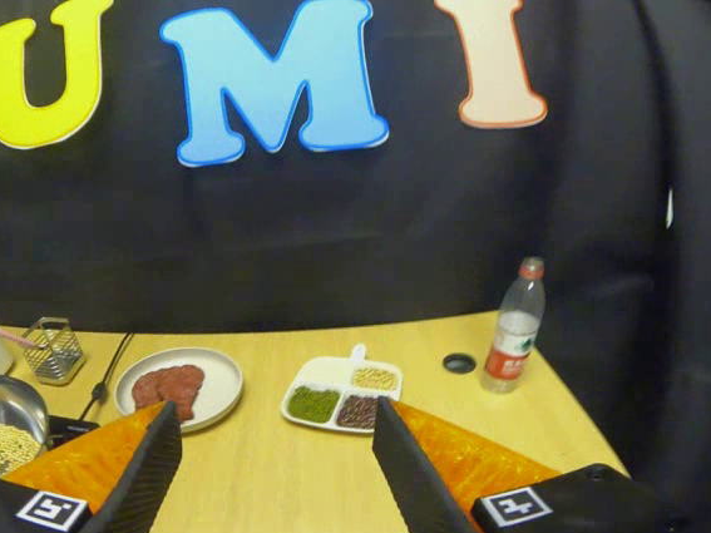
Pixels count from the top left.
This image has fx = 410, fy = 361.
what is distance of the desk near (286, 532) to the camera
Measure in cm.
34.2
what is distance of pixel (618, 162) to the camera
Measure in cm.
66.3
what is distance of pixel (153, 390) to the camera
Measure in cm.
51.8
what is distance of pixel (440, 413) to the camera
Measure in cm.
52.0
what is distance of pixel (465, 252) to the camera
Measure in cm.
71.9
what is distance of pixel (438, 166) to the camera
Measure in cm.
65.2
